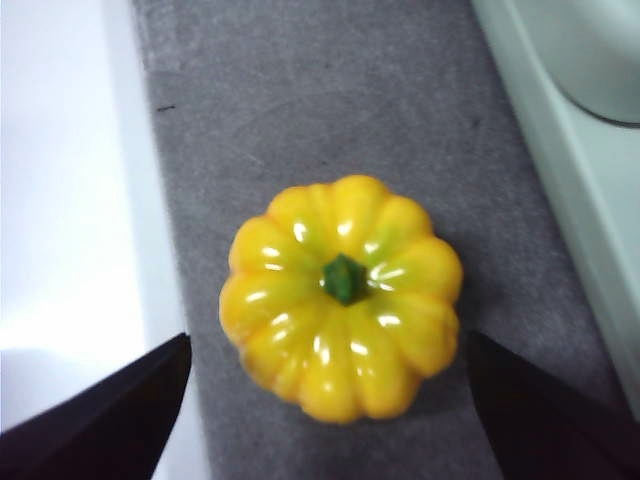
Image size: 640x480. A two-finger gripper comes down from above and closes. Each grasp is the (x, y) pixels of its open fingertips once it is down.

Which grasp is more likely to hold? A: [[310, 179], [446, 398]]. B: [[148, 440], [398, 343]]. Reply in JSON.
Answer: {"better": "A", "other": "finger_hits_object"}

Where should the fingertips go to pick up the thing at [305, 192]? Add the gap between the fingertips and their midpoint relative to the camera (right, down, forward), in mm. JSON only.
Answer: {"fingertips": [[222, 346], [460, 243]], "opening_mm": 90, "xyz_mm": [5, 19, 157]}

